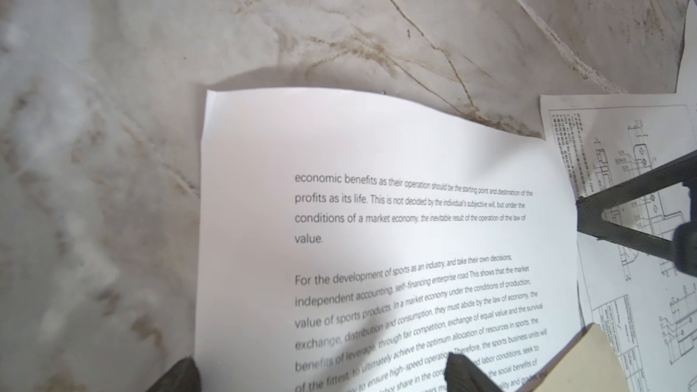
Wrist camera view: which way, up or down, to aim the gripper at the sheet at pixel (387, 224)? Format: JSON
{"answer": "up"}

remaining fingertip advance to the sheet at pixel (387, 224)? I need it in cm. Format: JSON
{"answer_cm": 4.8}

